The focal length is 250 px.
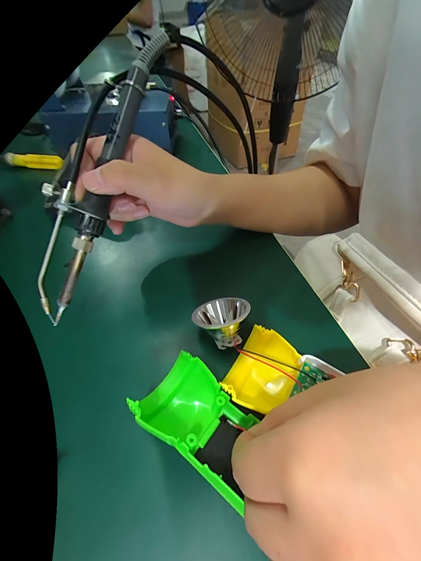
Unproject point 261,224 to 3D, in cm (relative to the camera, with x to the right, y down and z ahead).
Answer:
(5.2, -5.8, 25.4)

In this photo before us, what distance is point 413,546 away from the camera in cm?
6.2

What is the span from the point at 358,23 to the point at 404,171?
124mm

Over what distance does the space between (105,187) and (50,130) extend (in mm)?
293

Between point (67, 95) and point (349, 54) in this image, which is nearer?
point (349, 54)

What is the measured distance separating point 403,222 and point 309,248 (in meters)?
0.081

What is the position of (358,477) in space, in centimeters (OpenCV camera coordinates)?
(4.2, 5.6, 7.0)

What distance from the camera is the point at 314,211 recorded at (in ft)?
0.874

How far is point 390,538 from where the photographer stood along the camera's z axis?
0.208 feet

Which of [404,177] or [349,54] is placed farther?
[349,54]

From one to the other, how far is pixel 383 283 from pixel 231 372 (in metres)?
0.125

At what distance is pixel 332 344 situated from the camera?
0.193 meters

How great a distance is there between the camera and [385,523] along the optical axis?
0.212 ft

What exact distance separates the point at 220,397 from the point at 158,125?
0.351 m

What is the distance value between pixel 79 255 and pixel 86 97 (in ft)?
1.132

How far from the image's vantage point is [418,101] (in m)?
0.155

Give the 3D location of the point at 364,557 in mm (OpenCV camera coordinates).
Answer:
(40, 71, 63)

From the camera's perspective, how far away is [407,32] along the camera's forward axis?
0.157m

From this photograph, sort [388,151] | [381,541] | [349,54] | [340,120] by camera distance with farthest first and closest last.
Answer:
[340,120] → [349,54] → [388,151] → [381,541]

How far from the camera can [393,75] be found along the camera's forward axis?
0.555ft

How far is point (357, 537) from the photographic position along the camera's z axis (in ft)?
0.214

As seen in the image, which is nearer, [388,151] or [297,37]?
[388,151]

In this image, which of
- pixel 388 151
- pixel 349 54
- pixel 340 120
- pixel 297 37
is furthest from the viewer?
pixel 297 37
